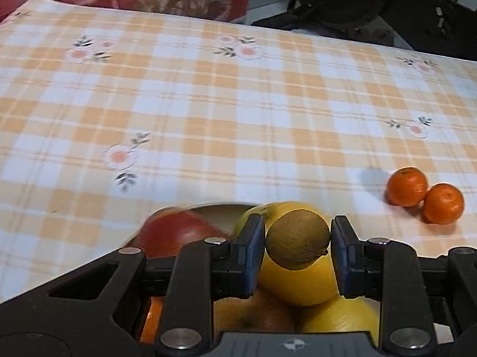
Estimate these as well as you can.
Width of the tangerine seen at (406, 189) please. 1.5 in
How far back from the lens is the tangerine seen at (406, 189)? 13.0 in
